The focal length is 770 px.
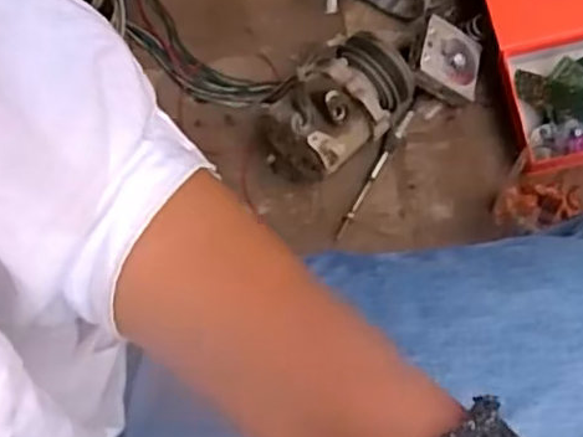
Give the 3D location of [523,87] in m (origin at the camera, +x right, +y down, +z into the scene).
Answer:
(0.283, -0.160, 0.904)

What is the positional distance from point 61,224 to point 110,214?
0.026 metres

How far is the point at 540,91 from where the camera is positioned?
88.9 centimetres

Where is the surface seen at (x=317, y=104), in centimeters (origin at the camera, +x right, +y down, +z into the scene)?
(3.0, -12.7, 83.9)

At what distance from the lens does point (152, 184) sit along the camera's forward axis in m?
0.329

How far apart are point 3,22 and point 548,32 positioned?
0.741 metres

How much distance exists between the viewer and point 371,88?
864mm

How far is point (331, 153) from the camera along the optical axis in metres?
0.839

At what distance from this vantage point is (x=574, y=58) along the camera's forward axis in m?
0.910

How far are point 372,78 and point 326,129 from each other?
9.3cm

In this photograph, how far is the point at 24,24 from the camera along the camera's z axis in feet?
0.941

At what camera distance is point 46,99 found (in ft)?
0.929

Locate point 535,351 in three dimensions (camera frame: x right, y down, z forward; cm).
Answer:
(12.5, 6.7, 39.1)

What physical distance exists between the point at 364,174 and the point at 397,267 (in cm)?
50.4

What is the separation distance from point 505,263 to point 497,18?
58.5 cm

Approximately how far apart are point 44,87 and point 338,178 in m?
0.682

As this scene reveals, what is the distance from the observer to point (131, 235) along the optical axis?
322 millimetres

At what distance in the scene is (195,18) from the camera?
102.3 centimetres
